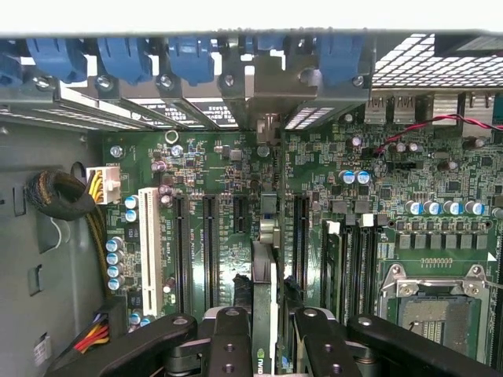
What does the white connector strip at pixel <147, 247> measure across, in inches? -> roughly 0.6 in
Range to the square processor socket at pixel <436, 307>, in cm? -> roughly 21.5 cm
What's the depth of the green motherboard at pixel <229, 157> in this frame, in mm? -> roughly 209 mm
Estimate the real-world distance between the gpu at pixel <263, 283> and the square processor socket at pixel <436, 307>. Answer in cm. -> roughly 15.5 cm
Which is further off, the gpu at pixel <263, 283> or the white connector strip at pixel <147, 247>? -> the white connector strip
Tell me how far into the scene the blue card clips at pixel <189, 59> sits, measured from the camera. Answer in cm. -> roughly 8.7 cm
